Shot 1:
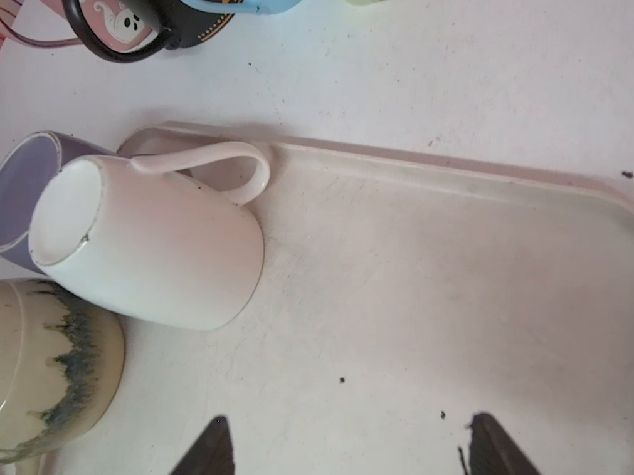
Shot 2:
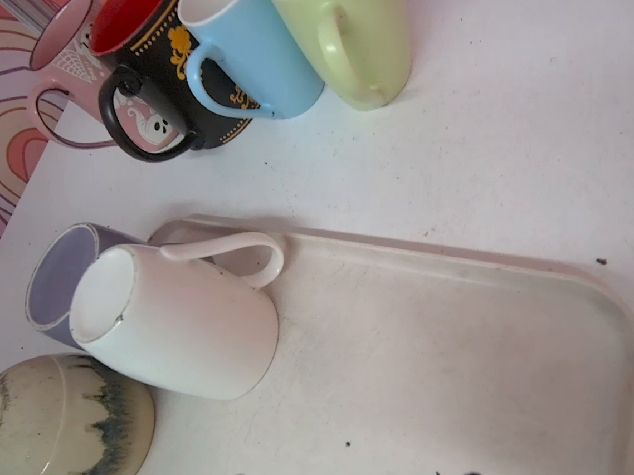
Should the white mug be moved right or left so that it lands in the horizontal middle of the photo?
Right
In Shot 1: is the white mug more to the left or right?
Left
